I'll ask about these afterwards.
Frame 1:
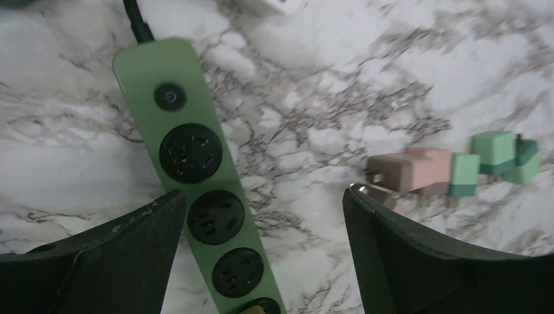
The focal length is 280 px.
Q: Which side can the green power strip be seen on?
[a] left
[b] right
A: a
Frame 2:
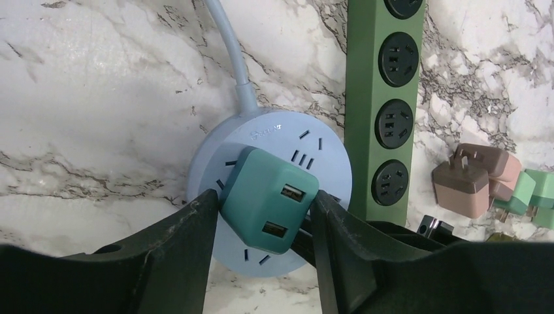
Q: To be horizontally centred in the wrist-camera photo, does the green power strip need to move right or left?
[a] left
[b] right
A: a
